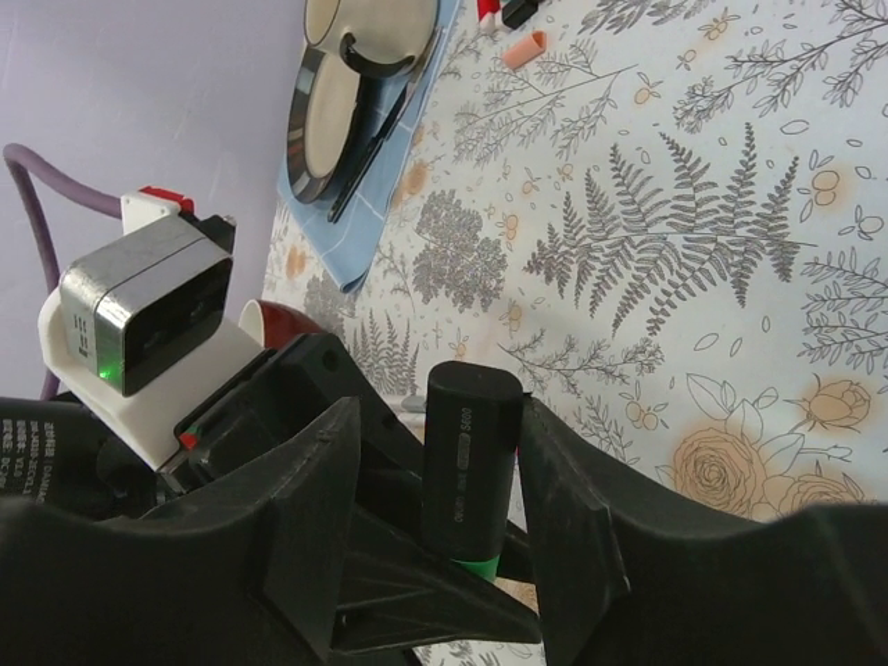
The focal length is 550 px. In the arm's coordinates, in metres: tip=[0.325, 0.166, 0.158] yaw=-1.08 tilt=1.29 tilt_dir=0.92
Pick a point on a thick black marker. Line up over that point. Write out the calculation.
Thick black marker: pixel (473, 408)
Going straight down, the gripper lands at: (439, 409)
Offset right in the picture ≈ 0.010 m
Offset up in the picture ≈ 0.000 m
Picture right, in the arm's axes = (cos(yaw), sin(yaw)) = (cos(-1.08), sin(-1.08)) = (0.471, -0.882)
Picture up, in the arm's axes = (-sin(yaw), cos(yaw)) = (0.882, 0.471)
Move = offset right · picture right + offset up · picture up = 0.010 · (0.471, -0.882) + 0.000 · (0.882, 0.471) = (0.005, -0.009) m
Target = tip + move = (0.325, 0.166) + (0.005, -0.009) = (0.330, 0.157) m
Length of the move = √(0.005² + (-0.009)²) = 0.010 m
Lined up already (within 0.02 m)? 0.010 < 0.02, so yes
